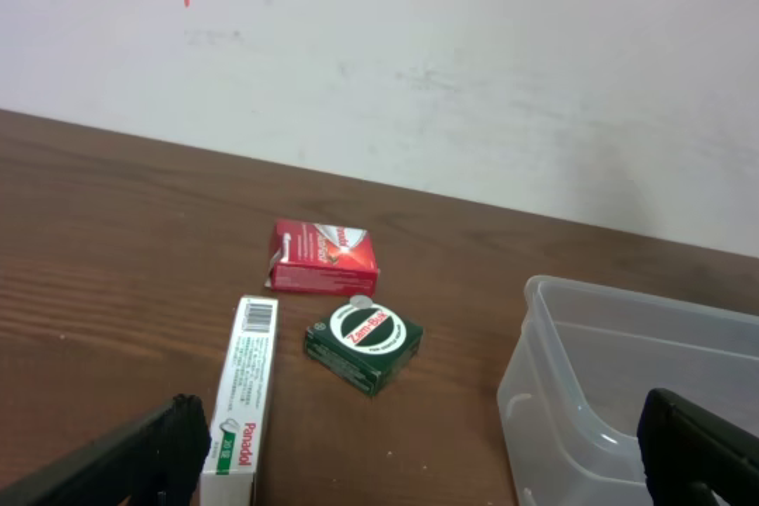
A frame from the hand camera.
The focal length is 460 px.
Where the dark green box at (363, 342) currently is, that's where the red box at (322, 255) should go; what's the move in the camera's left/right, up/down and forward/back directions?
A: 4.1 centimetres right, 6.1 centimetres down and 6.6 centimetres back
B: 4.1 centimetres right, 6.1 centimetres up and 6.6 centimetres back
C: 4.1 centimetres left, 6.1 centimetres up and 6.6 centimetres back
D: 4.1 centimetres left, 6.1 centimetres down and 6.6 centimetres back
A
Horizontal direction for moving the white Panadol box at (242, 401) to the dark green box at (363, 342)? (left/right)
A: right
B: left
A
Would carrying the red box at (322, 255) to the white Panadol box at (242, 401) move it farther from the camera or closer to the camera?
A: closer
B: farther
A
